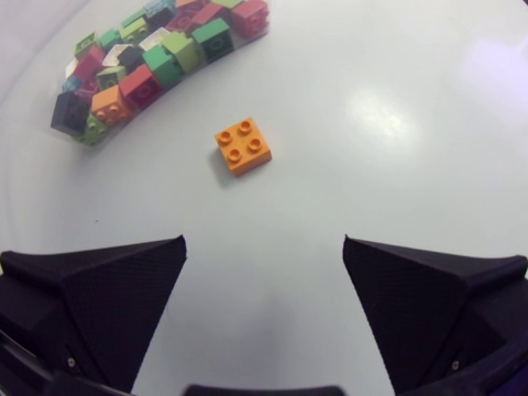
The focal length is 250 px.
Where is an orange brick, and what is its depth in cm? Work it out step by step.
Pixel: (245, 152)
Edge pixels: (223, 156), (262, 137)
Span in pixels = √((262 − 223)² + (156 − 137)²) = 43 px
Actual span ≈ 3.0 cm
Depth = focal length × actual span / span in pixels = 250 × 3.0 / 43 = 17.4 cm
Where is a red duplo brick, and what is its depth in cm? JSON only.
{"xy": [140, 88], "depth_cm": 19.2}
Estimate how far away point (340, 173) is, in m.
0.182
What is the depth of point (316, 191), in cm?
18.1
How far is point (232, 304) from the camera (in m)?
0.166
